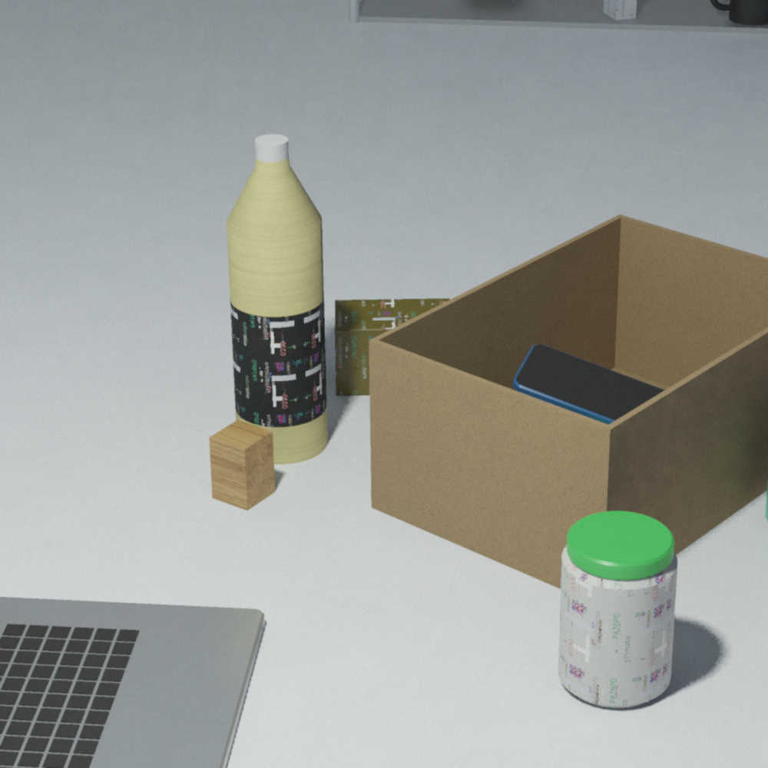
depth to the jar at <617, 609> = 1.6 metres
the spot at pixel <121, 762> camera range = 1.6 metres
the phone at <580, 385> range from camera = 1.9 metres
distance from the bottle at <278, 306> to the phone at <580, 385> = 0.3 metres
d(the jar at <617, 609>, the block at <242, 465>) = 0.4 metres
